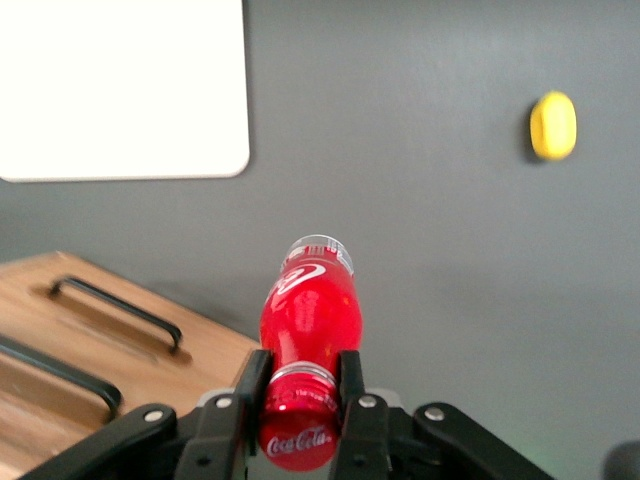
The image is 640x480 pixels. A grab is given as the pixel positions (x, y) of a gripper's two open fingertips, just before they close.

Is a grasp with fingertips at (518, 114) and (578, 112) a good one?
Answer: Yes

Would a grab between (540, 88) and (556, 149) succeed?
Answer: No

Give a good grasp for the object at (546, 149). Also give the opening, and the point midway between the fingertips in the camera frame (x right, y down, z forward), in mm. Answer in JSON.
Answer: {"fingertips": [[515, 134], [580, 130]], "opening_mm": 90, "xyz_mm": [309, -150, 530]}

